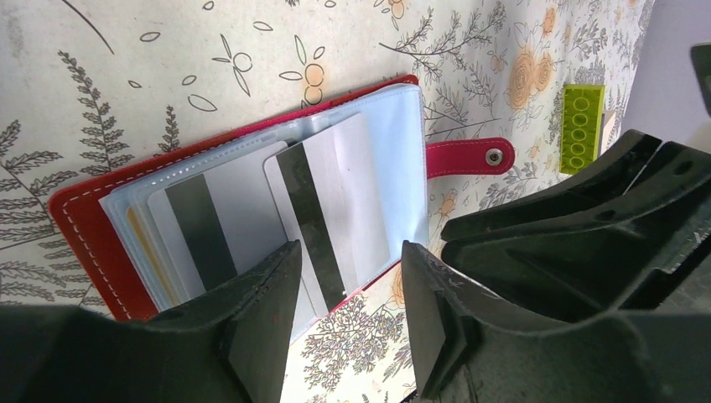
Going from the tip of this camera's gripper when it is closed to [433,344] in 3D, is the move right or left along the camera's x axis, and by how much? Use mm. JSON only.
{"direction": "right", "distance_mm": 21}

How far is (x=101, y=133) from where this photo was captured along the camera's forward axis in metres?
0.104

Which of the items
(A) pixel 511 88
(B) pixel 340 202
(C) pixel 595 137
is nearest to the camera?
(B) pixel 340 202

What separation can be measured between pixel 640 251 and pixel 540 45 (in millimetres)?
194

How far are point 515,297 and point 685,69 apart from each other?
52.9 centimetres

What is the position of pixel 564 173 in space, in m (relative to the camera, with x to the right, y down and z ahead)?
(0.235, -0.036, 0.405)

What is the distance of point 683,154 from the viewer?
0.152 metres

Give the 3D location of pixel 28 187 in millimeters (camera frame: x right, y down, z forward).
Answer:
(-88, -5, 96)

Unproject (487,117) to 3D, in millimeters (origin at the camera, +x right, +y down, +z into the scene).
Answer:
(92, -62, 254)

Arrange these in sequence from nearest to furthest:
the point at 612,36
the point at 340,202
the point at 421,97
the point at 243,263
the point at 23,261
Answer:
1. the point at 23,261
2. the point at 243,263
3. the point at 340,202
4. the point at 421,97
5. the point at 612,36

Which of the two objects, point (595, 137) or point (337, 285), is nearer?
point (337, 285)

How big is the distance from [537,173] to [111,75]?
346 millimetres

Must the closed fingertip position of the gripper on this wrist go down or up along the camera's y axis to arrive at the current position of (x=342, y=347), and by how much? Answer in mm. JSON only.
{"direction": "down", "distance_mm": 63}

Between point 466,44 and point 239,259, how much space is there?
17.9 centimetres

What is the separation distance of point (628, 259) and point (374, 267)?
0.388 ft

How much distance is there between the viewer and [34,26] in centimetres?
8.9

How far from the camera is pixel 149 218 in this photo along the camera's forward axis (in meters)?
0.112

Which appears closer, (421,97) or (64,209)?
(64,209)

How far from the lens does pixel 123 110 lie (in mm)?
106

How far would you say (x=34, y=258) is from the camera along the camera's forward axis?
10.0cm

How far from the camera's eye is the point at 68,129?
0.323 feet

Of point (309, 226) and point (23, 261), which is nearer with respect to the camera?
point (23, 261)

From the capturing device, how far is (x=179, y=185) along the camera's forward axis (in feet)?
0.376

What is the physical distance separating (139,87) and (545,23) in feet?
0.962

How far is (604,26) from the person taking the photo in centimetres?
37.1

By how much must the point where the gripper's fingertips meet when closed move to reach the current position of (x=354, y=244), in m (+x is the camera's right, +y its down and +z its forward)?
(0.001, 0.000, 0.027)

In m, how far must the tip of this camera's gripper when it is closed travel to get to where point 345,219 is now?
0.022
